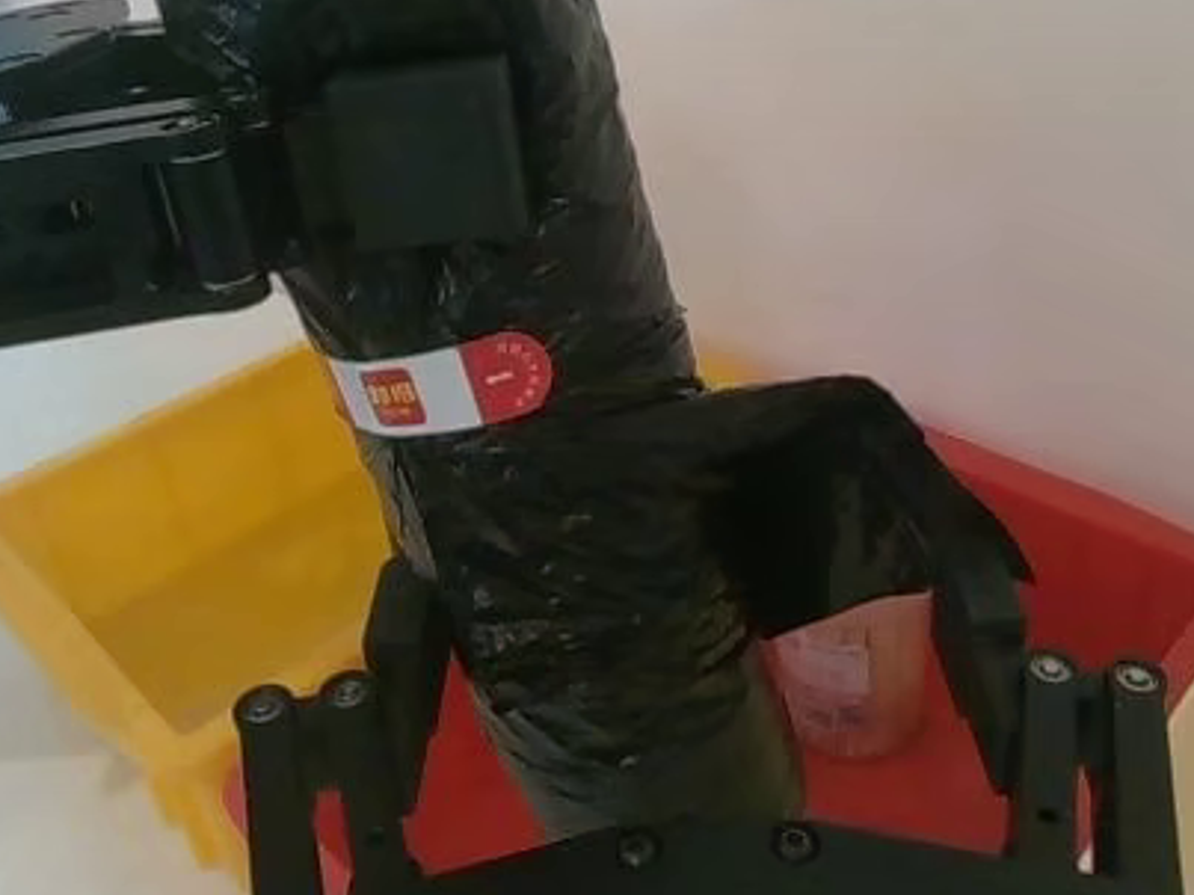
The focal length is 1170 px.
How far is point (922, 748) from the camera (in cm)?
36.6
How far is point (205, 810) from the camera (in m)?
0.33
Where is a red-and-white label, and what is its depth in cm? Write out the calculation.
Pixel: (484, 380)
Edge pixels: (341, 403), (552, 370)
Apparent size = √((552 - 341)² + (403 - 370)²) = 214 px
Actual size ≈ 2.6 cm
Distance = focal length · actual size / apparent size = 1170 · 2.6 / 214 = 14.2 cm
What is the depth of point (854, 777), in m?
0.36
